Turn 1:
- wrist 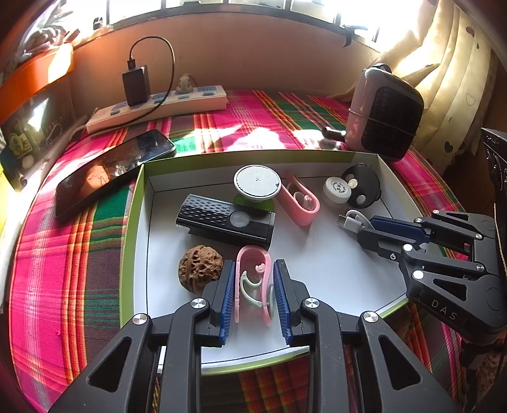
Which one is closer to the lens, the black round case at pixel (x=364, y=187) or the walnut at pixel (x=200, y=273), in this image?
walnut

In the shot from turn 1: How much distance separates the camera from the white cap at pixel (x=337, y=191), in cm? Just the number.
16.0

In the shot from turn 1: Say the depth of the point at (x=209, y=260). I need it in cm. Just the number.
10.8

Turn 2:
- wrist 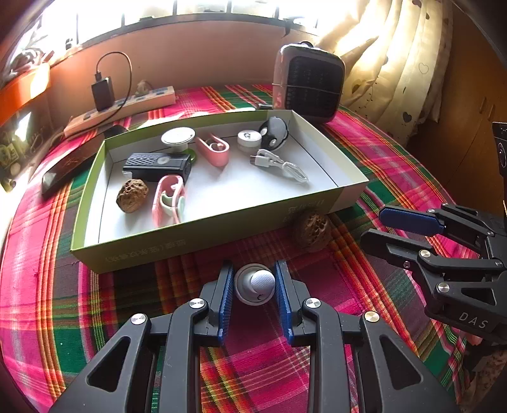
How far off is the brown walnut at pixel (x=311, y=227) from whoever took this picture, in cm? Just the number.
12.6

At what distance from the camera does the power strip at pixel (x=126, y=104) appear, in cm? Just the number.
27.1

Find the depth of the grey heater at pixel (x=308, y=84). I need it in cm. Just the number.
24.0

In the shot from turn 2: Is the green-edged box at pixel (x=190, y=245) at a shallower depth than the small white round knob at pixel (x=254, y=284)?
no

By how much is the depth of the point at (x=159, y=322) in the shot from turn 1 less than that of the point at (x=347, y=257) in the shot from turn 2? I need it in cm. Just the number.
7.5

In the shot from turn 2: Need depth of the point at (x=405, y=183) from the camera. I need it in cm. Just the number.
22.9

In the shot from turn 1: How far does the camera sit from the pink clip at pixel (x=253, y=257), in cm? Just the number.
12.1

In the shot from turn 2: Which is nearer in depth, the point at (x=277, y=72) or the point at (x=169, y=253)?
point at (x=169, y=253)

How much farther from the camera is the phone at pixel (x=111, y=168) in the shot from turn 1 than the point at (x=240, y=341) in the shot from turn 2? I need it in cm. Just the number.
6.7

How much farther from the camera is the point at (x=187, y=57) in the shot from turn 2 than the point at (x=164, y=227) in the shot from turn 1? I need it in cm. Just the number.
21.6

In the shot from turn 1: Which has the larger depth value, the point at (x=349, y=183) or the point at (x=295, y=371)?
point at (x=349, y=183)

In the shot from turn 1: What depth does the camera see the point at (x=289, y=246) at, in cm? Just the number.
14.4

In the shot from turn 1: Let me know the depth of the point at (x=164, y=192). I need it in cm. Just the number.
16.2

